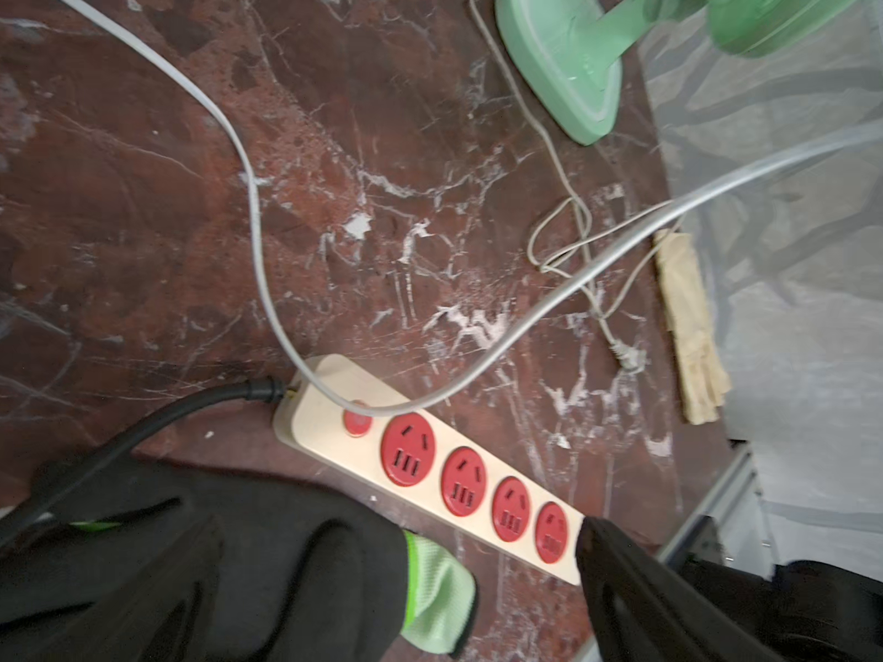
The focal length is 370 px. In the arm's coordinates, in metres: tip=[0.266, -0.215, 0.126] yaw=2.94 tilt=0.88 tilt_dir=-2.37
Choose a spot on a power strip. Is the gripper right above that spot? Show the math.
Power strip: pixel (407, 453)
Spot straight below the gripper: (276, 482)
Offset right in the image ≈ 0.063 m
Offset up in the image ≈ 0.011 m
Image right, in the arm's axes = (cos(yaw), sin(yaw)) = (cos(2.94), sin(2.94)) = (-0.980, 0.200)
Image up, in the arm's axes = (-sin(yaw), cos(yaw)) = (-0.200, -0.980)
Move = offset right * image right + offset up * image up = 0.063 * (-0.980, 0.200) + 0.011 * (-0.200, -0.980) = (-0.064, 0.002) m
Target = tip + move = (0.266, -0.215) + (-0.064, 0.002) = (0.202, -0.213) m
Length of the move = sqrt((-0.064)^2 + 0.002^2) = 0.064 m
Lined up (within 0.02 m)? 0.064 >= 0.02, so no
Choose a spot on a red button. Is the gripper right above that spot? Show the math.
Red button: pixel (359, 423)
Spot straight below the gripper: (276, 482)
Offset right in the image ≈ 0.033 m
Offset up in the image ≈ 0.026 m
Image right, in the arm's axes = (cos(yaw), sin(yaw)) = (cos(2.94), sin(2.94)) = (-0.980, 0.200)
Image up, in the arm's axes = (-sin(yaw), cos(yaw)) = (-0.200, -0.980)
Move = offset right * image right + offset up * image up = 0.033 * (-0.980, 0.200) + 0.026 * (-0.200, -0.980) = (-0.038, -0.019) m
Target = tip + move = (0.266, -0.215) + (-0.038, -0.019) = (0.228, -0.234) m
Length of the move = sqrt((-0.038)^2 + (-0.019)^2) = 0.042 m
Lined up (within 0.02 m)? 0.042 >= 0.02, so no
